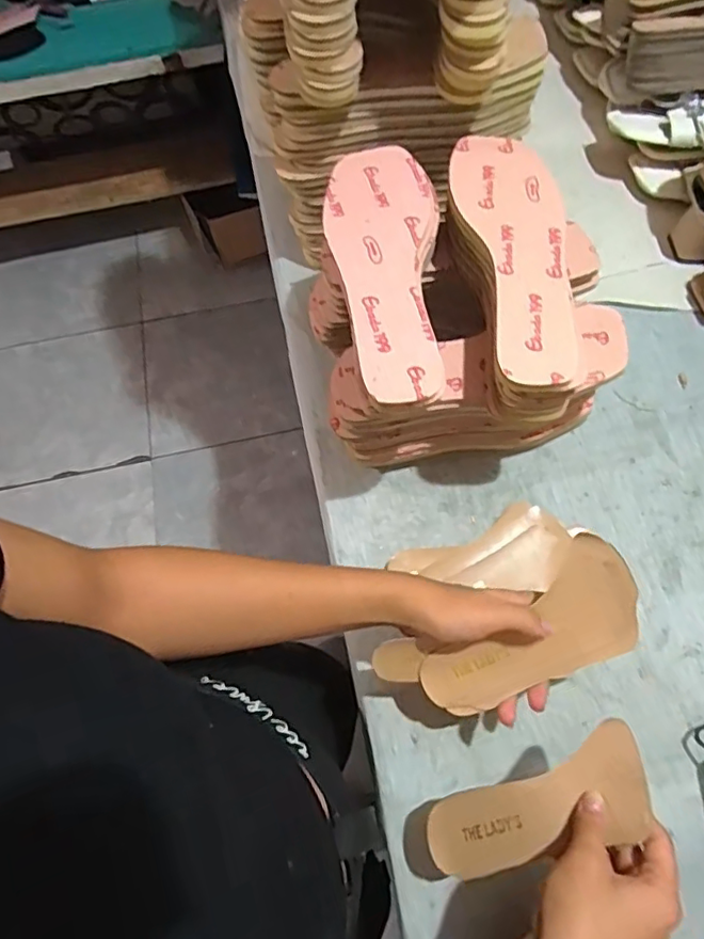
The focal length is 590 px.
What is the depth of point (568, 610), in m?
0.42
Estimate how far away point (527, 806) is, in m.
0.39
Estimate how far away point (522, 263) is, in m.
0.45
